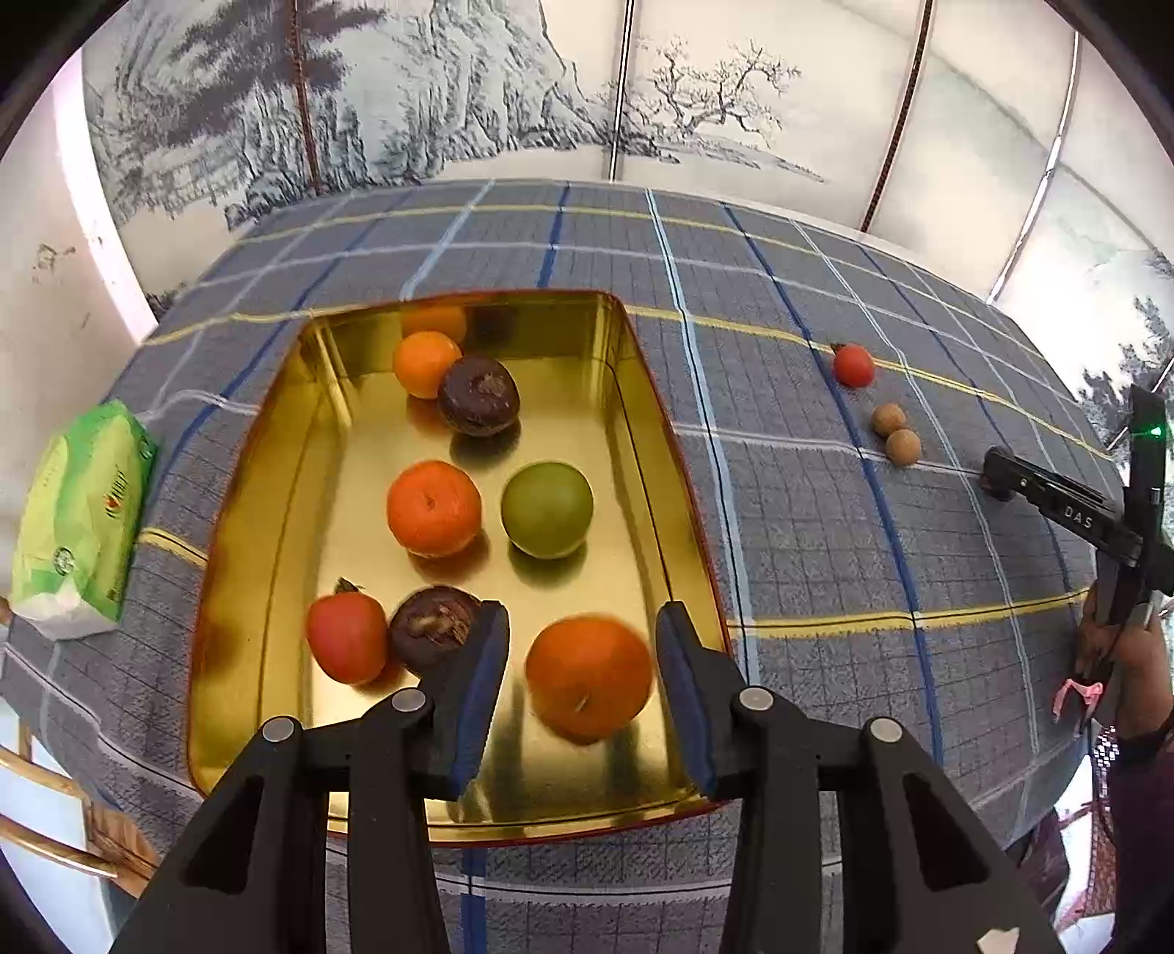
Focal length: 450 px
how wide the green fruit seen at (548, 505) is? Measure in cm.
roughly 3.5 cm
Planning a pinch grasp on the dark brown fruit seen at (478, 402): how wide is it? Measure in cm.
I'd put it at 3.9 cm.
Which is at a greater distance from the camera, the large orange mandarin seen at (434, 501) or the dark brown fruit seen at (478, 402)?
The dark brown fruit, I'd say.
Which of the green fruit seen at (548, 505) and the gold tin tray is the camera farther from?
The gold tin tray is further away.
